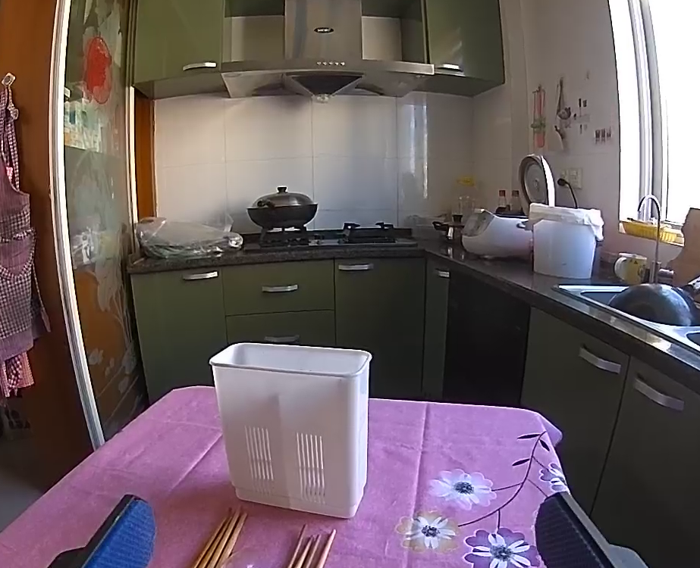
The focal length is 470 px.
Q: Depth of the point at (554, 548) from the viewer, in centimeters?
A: 8.7 cm.
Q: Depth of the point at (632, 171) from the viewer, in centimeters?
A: 148.6 cm.
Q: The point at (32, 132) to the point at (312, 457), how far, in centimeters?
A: 142.1 cm.
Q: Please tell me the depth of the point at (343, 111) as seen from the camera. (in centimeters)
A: 241.7 cm.
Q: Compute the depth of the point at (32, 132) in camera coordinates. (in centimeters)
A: 119.5 cm.
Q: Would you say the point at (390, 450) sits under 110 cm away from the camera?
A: Yep.
